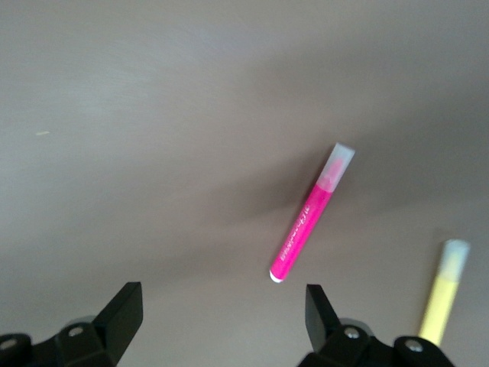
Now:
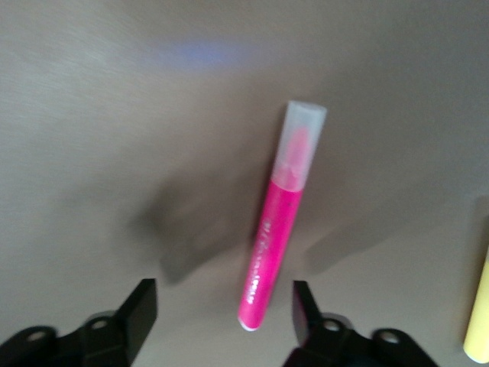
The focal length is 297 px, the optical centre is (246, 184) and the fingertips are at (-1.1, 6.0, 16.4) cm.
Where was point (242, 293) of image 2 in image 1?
[278, 252]
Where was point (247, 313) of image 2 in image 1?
[278, 268]
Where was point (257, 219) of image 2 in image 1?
[302, 204]
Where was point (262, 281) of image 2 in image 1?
[294, 246]
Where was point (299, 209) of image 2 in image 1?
[328, 202]
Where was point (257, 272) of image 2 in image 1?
[293, 239]
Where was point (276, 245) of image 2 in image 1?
[309, 222]
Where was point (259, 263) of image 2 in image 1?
[295, 233]
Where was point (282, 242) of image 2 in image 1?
[313, 221]
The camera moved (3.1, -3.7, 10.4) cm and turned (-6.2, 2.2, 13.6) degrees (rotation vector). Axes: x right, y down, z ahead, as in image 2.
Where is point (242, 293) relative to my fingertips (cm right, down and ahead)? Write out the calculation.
Match in image 1: (278, 252)
Lens distortion: small
With the camera's turn undone = (278, 252) rotated by (6.2, -2.2, -13.6) degrees = (277, 211)
Parallax in y = 211 - 293 = -82 px
Pixels from centre = 211 - 184 = 27 px
Depth = (focal length * move down - pixels from centre * move ahead) / parallax = (297 * (-3.7) - 27 * 10.4) / (-82) = (-1098.9 - 280.8) / (-82) = -1379.7 / (-82) = 16.8 cm
Right of the camera = (x - centre x) * depth / focal length = (242 - 246) * 16.8 / 297 = -0.2 cm
Down from the camera = (y - centre y) * depth / focal length = (293 - 184) * 16.8 / 297 = 6.2 cm
From the fingertips = (right, down, depth) - fingertips = (-0.2, 6.2, 16.8) - (-1.1, 6.0, 16.4) = (0.9, 0.2, 0.4) cm
Would closing now pinch that exact spot? yes
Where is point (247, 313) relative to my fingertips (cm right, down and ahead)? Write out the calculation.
Match in image 1: (278, 268)
Lens distortion: small
With the camera's turn undone = (278, 268) rotated by (6.2, -2.2, -13.6) degrees = (281, 226)
Parallax in y = 226 - 313 = -87 px
Pixels from centre = 226 - 184 = 42 px
Depth = (focal length * move down - pixels from centre * move ahead) / parallax = (297 * (-3.7) - 42 * 10.4) / (-87) = (-1098.9 - 436.8) / (-87) = -1535.7 / (-87) = 17.7 cm
Right of the camera = (x - centre x) * depth / focal length = (247 - 246) * 17.7 / 297 = 0.1 cm
Down from the camera = (y - centre y) * depth / focal length = (313 - 184) * 17.7 / 297 = 7.7 cm
From the fingertips = (right, down, depth) - fingertips = (0.1, 7.7, 17.7) - (-1.1, 6.0, 16.4) = (1.2, 1.7, 1.3) cm
Would closing now pinch that exact spot? no
